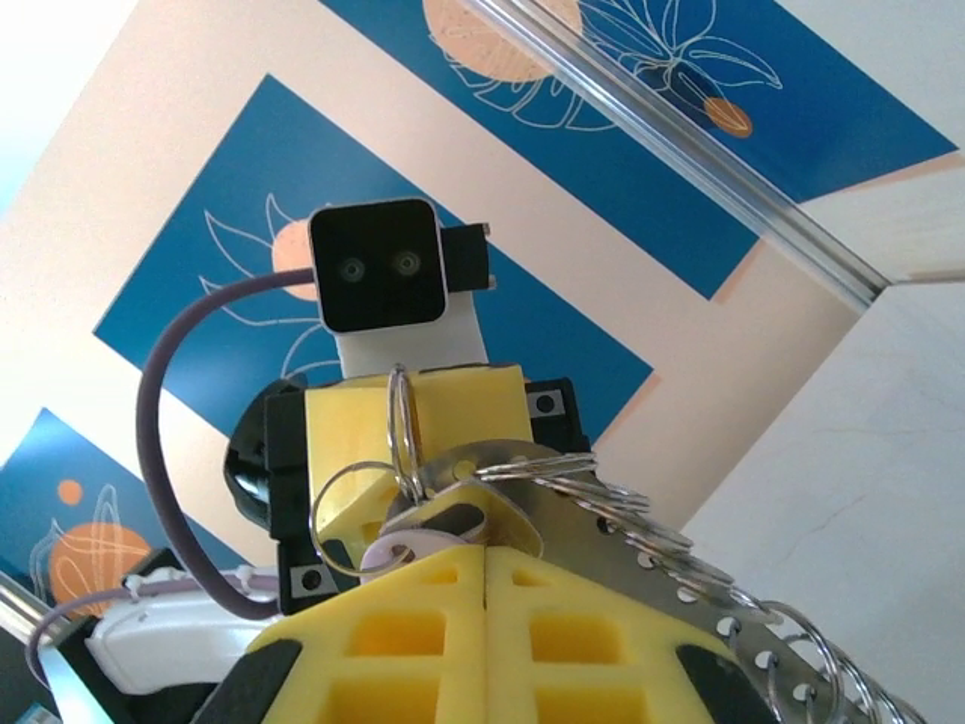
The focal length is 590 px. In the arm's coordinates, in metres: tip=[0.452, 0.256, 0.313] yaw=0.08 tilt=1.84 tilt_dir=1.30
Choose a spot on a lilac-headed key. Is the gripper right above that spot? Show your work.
Lilac-headed key: at (407, 542)
Where the gripper would land: below the picture
Error right in the picture ~ -0.008 m
Error up in the picture ~ 0.011 m
Picture right, in the arm's axes = (cos(yaw), sin(yaw)) = (cos(0.08), sin(0.08)) = (0.997, 0.080)
Picture up, in the arm's axes = (-sin(yaw), cos(yaw)) = (-0.080, 0.997)
Move = error right * picture right + error up * picture up = -0.008 * (0.997, 0.080) + 0.011 * (-0.080, 0.997) = (-0.009, 0.010) m
New position = tip + move = (0.452, 0.256) + (-0.009, 0.010) = (0.443, 0.266) m
Distance to move = sqrt((-0.009)**2 + 0.010**2) = 0.013 m
Lined up (within 0.02 m)? 0.013 < 0.02, so yes
